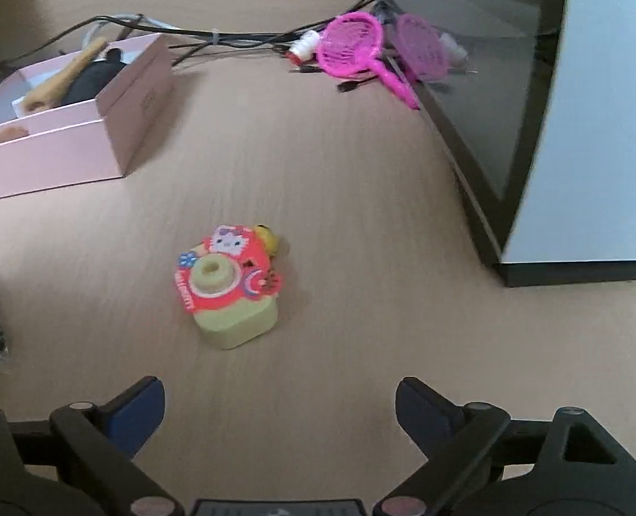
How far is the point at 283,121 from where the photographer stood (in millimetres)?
351

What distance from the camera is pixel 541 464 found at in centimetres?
6.2

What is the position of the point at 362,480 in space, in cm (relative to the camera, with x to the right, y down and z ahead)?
(1.8, 8.4, 14.6)

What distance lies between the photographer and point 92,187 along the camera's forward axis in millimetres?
294

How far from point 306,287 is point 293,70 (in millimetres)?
314

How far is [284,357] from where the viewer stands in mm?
187

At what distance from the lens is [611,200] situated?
0.16m

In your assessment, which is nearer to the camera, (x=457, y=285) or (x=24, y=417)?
(x=24, y=417)

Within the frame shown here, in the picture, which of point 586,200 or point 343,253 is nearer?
point 586,200

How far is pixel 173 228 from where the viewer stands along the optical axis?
0.25m

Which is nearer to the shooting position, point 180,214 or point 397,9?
point 180,214

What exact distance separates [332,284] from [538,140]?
0.12m

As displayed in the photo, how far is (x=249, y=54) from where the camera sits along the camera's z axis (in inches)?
19.42

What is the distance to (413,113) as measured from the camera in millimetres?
360

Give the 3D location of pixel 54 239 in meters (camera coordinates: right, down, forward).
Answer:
(-0.179, -0.015, 0.252)

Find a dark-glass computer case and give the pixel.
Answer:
(530,68)

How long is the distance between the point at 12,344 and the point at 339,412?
18.1 centimetres

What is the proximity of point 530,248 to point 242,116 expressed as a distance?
0.27 metres
